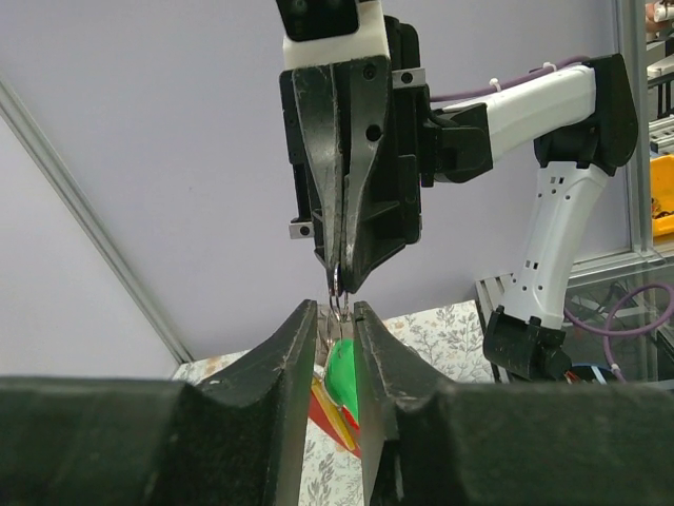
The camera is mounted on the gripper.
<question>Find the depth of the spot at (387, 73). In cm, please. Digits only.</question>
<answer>20</answer>
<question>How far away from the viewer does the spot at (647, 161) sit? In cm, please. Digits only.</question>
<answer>67</answer>
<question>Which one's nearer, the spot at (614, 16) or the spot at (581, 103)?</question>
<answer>spot at (581, 103)</answer>
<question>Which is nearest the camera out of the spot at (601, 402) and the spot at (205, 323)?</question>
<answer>spot at (601, 402)</answer>
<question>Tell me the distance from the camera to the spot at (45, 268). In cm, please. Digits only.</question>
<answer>76</answer>
